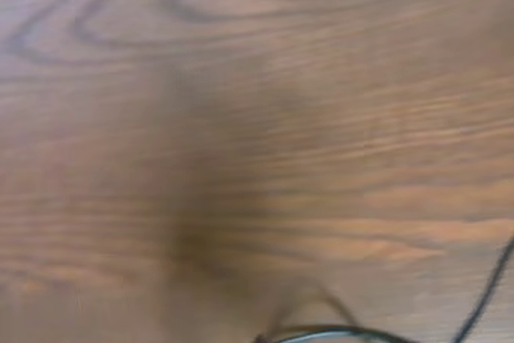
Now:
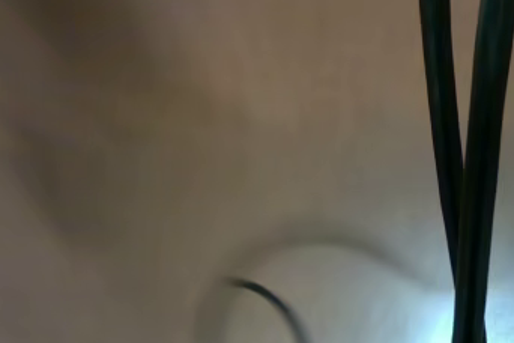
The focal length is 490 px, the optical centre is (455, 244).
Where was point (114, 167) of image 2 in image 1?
[50, 314]
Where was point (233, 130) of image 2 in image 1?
[127, 285]
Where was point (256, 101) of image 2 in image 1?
[142, 266]
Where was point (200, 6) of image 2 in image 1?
[118, 207]
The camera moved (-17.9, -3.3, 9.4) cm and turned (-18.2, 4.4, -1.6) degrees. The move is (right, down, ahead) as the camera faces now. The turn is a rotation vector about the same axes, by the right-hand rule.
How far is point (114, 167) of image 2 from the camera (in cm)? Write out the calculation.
In image 1: (50, 314)
Lens distortion: too large to triangulate
Estimated depth ~ 30.4 cm
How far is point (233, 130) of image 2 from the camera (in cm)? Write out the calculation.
In image 1: (127, 285)
Lens distortion: small
Without the rotation = (127, 285) rotated by (18.2, -4.4, 1.6) degrees = (60, 114)
Shift in x = 60 - 233 = -173 px
Pixels from centre = 60 - 455 = -395 px
Depth = (focal length * move right - pixels from centre * move ahead) / shift = (490 * (-17.9) - (-395) * 9.4) / (-173) = (-8771 - (-3713)) / (-173) = -5058 / (-173) = 29.2 cm
